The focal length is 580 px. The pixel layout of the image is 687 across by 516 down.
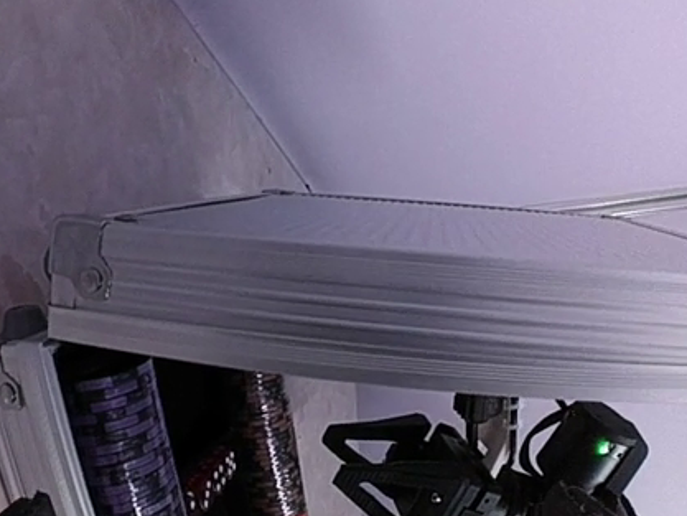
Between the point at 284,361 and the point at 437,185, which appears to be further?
the point at 437,185

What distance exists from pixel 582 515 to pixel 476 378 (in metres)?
0.037

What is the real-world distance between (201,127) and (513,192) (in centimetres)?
53.9

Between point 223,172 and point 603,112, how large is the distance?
0.403 meters

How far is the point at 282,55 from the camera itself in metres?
0.423

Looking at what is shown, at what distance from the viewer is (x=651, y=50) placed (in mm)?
437

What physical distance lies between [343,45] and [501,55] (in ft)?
0.429

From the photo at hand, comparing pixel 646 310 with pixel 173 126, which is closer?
pixel 646 310

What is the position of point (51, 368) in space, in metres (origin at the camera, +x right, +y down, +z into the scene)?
(-0.077, 0.030, 0.140)

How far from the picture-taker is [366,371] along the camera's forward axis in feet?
0.385

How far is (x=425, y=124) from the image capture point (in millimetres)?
558

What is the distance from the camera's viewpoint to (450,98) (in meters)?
0.509

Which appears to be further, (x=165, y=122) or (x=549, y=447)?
(x=549, y=447)

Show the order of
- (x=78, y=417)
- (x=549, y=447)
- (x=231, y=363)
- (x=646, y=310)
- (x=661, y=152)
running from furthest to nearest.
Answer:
(x=661, y=152) > (x=549, y=447) > (x=78, y=417) > (x=231, y=363) > (x=646, y=310)

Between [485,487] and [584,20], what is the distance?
34.6 cm

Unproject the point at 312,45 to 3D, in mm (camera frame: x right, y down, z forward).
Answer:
(-22, -159, 416)

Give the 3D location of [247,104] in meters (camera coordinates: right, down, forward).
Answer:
(-0.075, -0.121, 0.445)

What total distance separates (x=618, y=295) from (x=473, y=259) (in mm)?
31

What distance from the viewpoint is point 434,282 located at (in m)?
0.113

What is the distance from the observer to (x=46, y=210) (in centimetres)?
19.2

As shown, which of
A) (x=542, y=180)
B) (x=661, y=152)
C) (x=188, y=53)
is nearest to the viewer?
(x=188, y=53)

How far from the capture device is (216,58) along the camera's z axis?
1.361ft

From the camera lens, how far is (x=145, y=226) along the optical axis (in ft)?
0.430
